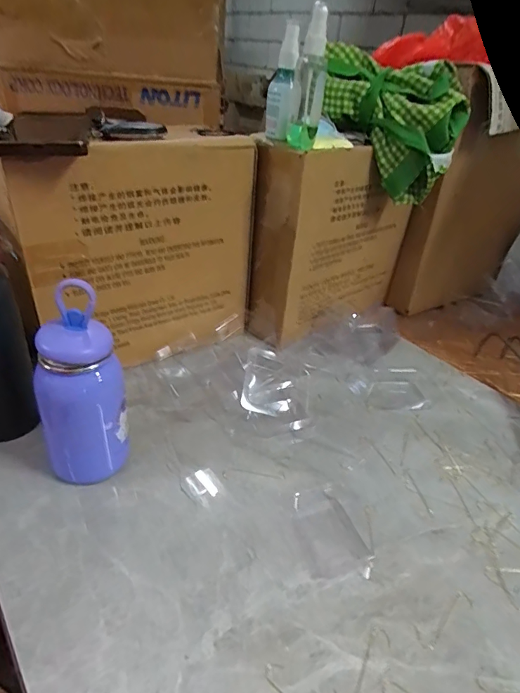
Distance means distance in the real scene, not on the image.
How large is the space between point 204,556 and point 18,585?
145 mm

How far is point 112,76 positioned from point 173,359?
423 millimetres

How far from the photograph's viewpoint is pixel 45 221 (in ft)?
1.403

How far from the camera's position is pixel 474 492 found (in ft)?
1.507

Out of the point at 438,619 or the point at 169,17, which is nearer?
the point at 438,619

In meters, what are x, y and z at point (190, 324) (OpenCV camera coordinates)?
(-0.097, -0.031, 0.608)

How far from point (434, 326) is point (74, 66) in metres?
0.712

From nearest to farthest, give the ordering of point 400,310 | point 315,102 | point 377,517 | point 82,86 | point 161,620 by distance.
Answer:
point 161,620, point 377,517, point 315,102, point 82,86, point 400,310

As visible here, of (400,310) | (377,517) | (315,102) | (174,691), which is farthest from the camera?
(400,310)

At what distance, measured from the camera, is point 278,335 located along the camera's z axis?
24.33 inches

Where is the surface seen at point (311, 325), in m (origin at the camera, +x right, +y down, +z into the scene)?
(0.079, -0.032, 0.673)

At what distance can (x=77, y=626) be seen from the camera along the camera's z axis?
0.322 metres

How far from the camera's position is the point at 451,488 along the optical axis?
0.459m

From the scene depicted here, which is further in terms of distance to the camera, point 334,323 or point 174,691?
point 334,323

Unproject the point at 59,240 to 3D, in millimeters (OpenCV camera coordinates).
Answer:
(-204, -108, 447)

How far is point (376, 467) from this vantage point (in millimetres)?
480

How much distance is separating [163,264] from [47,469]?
26.1 centimetres

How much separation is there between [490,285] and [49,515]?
86.0 centimetres

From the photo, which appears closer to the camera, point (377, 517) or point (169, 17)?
point (377, 517)

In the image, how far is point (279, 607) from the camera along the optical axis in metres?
0.344

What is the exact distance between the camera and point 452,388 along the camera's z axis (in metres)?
0.614

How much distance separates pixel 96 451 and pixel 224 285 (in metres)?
0.291

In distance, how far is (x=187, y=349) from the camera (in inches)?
24.20
